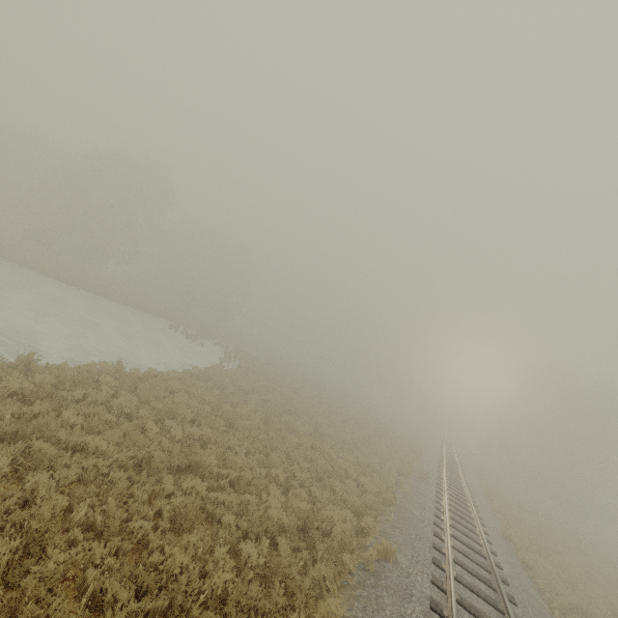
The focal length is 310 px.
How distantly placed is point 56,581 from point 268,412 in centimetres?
1326

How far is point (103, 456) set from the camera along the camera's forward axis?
7480mm

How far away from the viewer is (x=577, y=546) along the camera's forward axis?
23.9m

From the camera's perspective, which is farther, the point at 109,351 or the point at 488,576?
the point at 109,351

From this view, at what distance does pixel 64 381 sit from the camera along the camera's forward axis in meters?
9.77

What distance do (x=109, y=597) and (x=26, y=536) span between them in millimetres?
1689

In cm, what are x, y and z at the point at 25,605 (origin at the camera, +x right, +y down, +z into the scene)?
(-360, 377, 392)

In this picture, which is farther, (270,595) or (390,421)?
(390,421)

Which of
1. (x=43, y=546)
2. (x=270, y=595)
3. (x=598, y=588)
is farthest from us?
(x=598, y=588)

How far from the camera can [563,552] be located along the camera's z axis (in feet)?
63.6

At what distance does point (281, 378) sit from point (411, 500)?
21812 mm

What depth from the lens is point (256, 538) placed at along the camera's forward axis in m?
7.45

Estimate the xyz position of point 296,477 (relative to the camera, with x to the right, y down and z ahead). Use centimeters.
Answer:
(-44, 609, 1117)

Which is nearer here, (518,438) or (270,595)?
(270,595)

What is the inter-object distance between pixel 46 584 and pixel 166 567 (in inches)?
71.6

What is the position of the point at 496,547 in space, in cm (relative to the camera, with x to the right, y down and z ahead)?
(828, 1049, 1362)

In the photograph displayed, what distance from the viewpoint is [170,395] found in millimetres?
12969

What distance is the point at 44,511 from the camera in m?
5.03

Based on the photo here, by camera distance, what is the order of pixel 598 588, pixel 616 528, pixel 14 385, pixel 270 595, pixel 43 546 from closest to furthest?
pixel 43 546 → pixel 270 595 → pixel 14 385 → pixel 598 588 → pixel 616 528

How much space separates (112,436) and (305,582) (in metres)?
5.66

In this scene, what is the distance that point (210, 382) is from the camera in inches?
703
